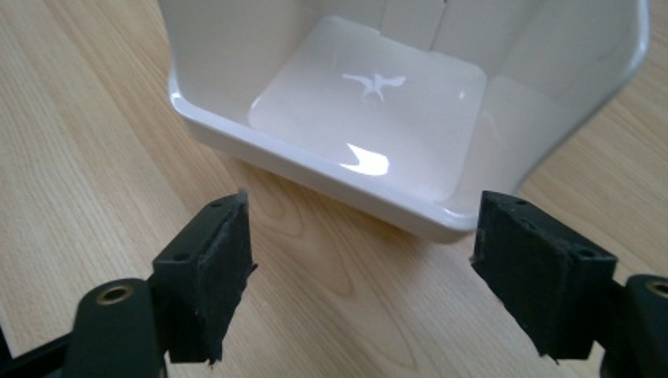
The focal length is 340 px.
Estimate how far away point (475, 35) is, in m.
0.215
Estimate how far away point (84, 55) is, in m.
0.218
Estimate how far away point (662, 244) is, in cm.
18.8
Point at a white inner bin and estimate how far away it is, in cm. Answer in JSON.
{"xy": [369, 101], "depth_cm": 21.5}
